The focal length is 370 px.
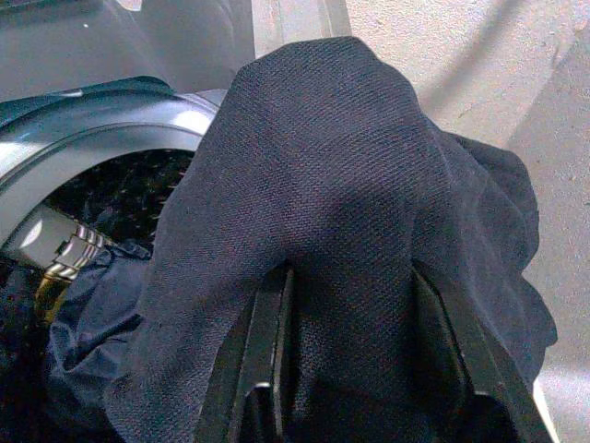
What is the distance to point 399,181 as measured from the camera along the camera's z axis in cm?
9.2

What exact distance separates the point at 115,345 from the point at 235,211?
1.157 feet

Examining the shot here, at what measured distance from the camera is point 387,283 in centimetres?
9.0

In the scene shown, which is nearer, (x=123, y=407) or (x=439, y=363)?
(x=439, y=363)

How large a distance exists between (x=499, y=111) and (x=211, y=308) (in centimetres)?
62.8

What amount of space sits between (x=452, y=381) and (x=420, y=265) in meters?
0.030

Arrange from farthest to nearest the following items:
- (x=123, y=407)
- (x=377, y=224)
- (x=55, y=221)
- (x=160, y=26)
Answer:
(x=55, y=221) → (x=160, y=26) → (x=123, y=407) → (x=377, y=224)

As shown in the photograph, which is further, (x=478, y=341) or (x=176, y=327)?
(x=176, y=327)

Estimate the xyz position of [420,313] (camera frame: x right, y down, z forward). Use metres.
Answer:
(0.030, 0.023, 0.089)

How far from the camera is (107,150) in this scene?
0.376m

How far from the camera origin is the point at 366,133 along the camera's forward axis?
9.6 centimetres

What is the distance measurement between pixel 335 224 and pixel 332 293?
17 mm

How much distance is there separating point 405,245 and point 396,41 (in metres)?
0.471

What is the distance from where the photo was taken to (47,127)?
342 millimetres

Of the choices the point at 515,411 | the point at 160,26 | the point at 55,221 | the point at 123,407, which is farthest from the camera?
the point at 55,221

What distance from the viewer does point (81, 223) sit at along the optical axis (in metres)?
0.488

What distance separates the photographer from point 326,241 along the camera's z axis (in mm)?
91

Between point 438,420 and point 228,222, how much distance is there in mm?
73

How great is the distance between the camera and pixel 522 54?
20.61 inches

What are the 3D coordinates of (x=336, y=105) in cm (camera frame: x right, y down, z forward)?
(1.1, -3.0, 10.1)

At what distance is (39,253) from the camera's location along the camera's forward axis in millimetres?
429

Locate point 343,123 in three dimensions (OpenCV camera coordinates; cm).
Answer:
(1.2, -2.5, 9.8)

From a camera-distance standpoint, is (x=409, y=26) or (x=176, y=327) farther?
(x=409, y=26)
